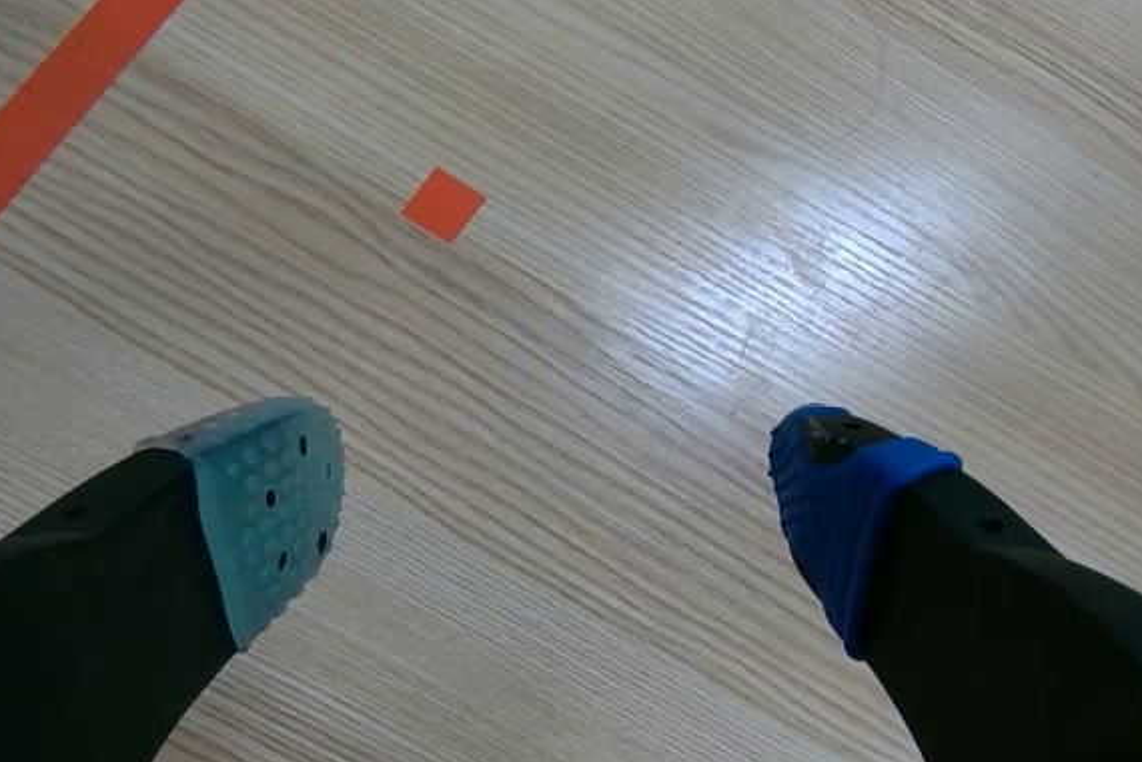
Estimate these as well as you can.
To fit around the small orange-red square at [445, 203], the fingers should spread 1.9 centimetres.
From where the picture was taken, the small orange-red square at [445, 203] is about 25.6 centimetres away.
